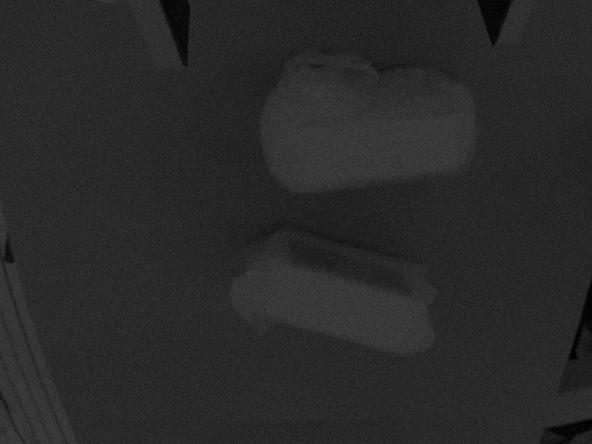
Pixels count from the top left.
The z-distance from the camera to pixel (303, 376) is 56.1 centimetres.
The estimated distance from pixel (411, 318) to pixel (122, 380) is 33.4 centimetres.
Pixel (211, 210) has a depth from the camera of 47.9 centimetres.
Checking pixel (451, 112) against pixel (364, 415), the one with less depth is pixel (451, 112).
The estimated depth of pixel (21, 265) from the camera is 50.5 centimetres.
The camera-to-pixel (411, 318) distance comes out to 43.6 centimetres.
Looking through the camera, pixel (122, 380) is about 56.8 centimetres away.
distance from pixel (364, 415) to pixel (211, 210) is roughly 29.7 centimetres
